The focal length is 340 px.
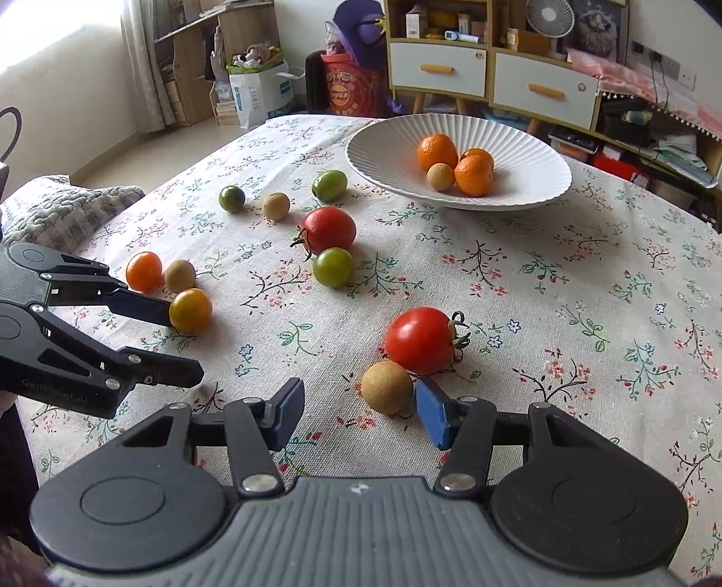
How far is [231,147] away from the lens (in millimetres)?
445

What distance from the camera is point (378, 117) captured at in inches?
51.53

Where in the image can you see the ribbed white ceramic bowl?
(533, 149)

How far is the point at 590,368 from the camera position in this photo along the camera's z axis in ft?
0.545

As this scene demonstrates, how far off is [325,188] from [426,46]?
1036mm

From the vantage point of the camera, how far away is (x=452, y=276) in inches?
8.89

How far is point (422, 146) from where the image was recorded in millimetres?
287

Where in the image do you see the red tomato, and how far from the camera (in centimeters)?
(420, 340), 16.4 centimeters

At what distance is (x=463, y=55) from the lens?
859 mm

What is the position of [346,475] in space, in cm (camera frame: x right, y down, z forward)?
(-0.5, 7.9, 14.4)

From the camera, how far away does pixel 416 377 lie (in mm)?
179

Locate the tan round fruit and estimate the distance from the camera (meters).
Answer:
(386,387), 0.158 meters

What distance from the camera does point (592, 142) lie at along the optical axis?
84.9 cm

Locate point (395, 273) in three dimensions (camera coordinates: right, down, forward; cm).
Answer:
(2.6, -2.3, 22.9)

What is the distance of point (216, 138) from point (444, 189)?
64.48 inches

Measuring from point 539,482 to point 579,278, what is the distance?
0.712 ft

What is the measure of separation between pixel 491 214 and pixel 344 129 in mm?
270

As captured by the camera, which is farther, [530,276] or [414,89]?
[414,89]

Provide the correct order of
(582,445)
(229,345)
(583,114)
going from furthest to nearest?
(583,114) > (229,345) > (582,445)

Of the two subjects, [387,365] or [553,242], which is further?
[553,242]
